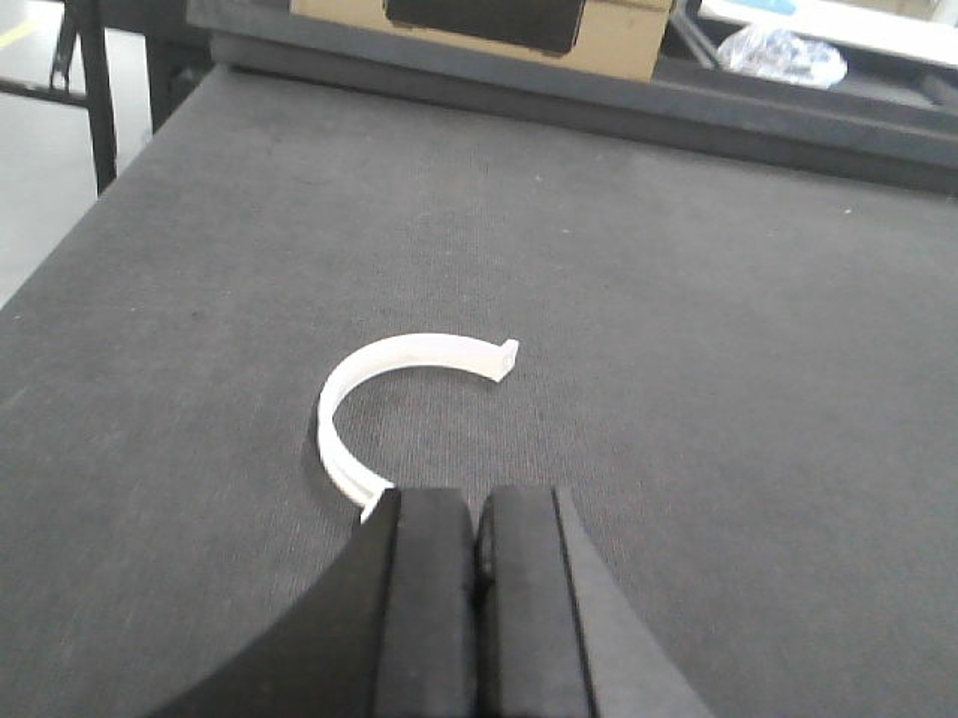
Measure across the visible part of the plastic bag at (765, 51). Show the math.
Actual size ≈ 27.9 cm
Edges: (721, 43), (846, 67)
Size in the image = √((846 − 721)² + (67 − 43)²) = 127 px
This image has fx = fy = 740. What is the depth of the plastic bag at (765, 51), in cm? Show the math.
Depth = focal length × actual size ÷ size in the image = 740 × 27.9 ÷ 127 = 162.6 cm
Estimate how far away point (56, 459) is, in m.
0.428
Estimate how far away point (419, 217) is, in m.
0.727
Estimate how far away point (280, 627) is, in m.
0.081
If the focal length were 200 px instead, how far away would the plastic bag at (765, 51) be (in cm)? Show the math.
Depth = focal length × actual size ÷ size in the image = 200 × 27.9 ÷ 127 = 43.9 cm
